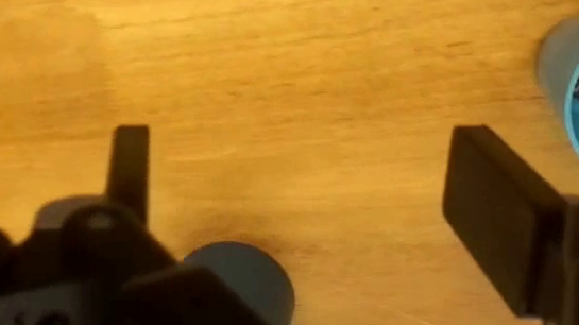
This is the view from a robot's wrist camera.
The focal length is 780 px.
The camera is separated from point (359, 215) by 18.9 inches.
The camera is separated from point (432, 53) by 17.5 inches.
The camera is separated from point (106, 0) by 17.3 inches.
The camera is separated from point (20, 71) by 18.0 inches.
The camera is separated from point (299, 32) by 17.5 inches.
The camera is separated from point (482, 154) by 6.4 inches.
